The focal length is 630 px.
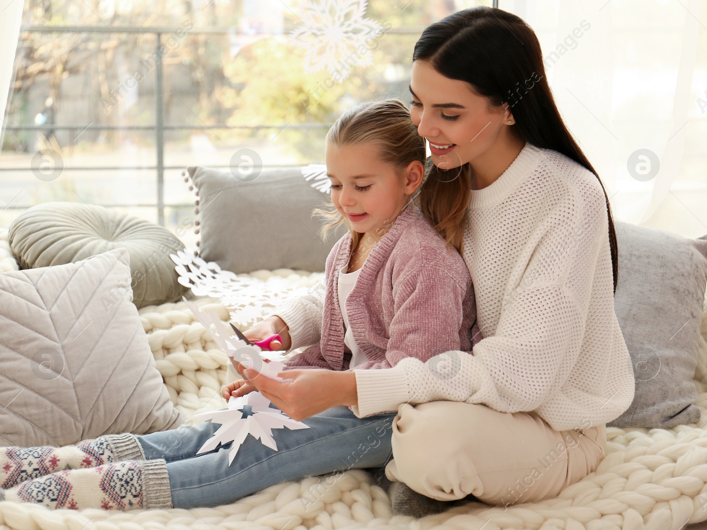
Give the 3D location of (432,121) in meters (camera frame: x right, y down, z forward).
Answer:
(0.13, -0.23, 1.00)

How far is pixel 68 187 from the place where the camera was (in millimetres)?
2789

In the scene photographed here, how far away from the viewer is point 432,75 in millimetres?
984

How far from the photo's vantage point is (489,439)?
3.10 ft

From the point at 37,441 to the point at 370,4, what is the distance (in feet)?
8.62

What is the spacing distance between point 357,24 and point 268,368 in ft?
6.10

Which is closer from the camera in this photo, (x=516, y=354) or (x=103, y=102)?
(x=516, y=354)

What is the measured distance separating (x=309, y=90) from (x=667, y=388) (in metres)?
2.34

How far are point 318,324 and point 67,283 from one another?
0.53 meters

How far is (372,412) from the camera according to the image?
0.96m

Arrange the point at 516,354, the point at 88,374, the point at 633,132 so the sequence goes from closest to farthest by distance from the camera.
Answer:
the point at 516,354 < the point at 88,374 < the point at 633,132

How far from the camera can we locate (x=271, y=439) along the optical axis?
102cm

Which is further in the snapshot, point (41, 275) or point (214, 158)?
point (214, 158)

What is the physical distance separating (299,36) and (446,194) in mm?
2038

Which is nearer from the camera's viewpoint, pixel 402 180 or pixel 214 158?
pixel 402 180

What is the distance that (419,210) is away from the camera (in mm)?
1142

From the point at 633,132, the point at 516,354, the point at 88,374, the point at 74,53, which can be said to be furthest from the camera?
the point at 74,53

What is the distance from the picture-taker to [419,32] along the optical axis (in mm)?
2871

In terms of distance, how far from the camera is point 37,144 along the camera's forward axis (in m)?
2.82

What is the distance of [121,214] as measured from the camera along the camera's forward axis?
1740 mm

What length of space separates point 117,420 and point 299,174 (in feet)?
2.92

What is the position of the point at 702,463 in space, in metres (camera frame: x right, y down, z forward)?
(0.59, 0.34, 1.08)

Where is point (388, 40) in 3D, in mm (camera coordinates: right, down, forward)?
(177, -1146, 3231)
